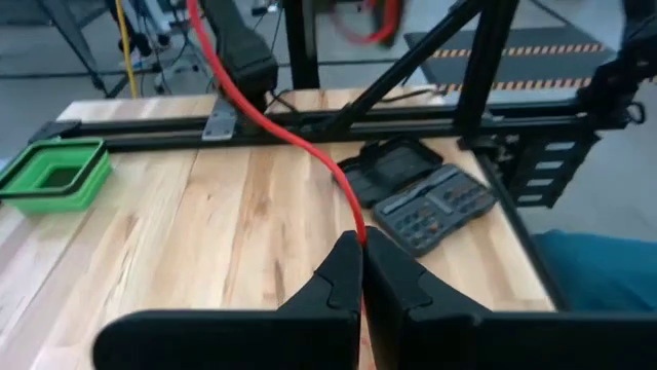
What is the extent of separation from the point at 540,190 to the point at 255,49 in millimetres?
583

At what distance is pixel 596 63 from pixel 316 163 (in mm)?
2684

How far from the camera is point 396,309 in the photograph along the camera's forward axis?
6.5 cm

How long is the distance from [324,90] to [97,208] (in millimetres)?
454

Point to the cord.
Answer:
[277,130]

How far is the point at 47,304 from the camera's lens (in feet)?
1.222

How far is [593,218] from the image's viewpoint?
54.17 inches

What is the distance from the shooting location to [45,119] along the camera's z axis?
6.362 feet

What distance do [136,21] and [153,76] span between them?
0.343m

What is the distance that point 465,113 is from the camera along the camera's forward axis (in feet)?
1.774

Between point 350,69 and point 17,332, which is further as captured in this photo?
point 350,69

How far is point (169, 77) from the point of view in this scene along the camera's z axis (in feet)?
7.345

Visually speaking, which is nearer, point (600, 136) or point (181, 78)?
point (600, 136)

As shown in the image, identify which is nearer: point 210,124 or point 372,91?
point 372,91

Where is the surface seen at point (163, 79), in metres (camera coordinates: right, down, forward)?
(-1.097, -0.711, 2.164)

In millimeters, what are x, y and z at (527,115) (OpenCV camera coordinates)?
(352, -131, 594)

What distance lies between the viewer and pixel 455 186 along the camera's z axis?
462 millimetres

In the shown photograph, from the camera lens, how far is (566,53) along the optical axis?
2394 mm
